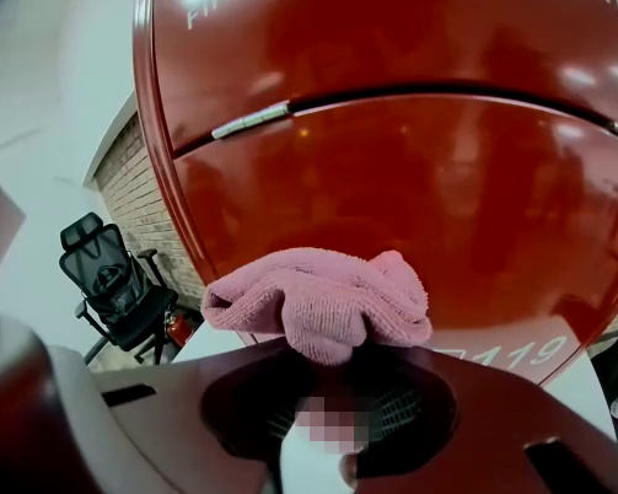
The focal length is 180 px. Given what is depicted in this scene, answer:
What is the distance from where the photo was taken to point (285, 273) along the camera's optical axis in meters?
0.08

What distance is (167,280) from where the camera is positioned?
1375mm

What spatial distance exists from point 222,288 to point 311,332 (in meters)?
0.05

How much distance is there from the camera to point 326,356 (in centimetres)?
7.5

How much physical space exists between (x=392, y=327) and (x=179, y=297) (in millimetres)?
1851

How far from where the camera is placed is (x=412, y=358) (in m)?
0.06

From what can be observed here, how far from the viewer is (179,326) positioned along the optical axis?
36.28 inches

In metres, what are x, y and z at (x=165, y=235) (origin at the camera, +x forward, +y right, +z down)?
(1.000, -0.871, -0.065)

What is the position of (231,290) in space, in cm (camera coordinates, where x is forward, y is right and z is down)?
(8.8, -3.8, 2.1)

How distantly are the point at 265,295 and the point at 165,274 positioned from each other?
1701 mm

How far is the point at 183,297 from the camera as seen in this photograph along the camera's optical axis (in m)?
1.41

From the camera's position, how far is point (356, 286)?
7.3 cm

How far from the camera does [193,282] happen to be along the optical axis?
3.815 ft

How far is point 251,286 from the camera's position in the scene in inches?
3.30

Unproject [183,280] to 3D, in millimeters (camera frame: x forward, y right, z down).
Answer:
(1226, -903, 242)
